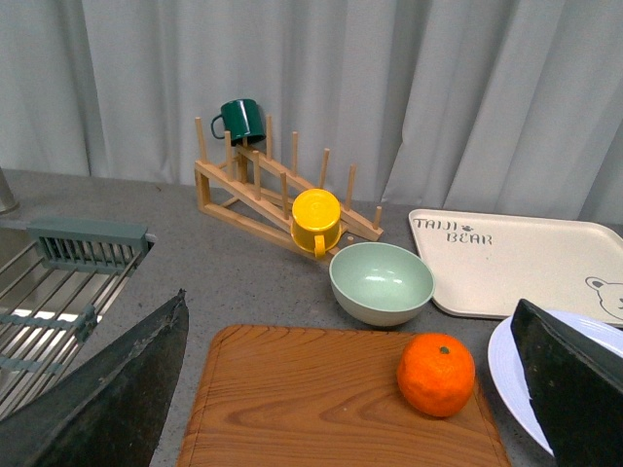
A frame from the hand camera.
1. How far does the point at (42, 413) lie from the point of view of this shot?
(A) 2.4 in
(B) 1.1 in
(A)
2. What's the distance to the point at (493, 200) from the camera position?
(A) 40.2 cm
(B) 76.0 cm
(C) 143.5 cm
(B)
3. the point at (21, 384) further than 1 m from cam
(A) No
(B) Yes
(A)
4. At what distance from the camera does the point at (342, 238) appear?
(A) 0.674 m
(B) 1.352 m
(A)
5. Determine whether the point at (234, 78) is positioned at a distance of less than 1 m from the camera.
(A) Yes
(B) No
(A)
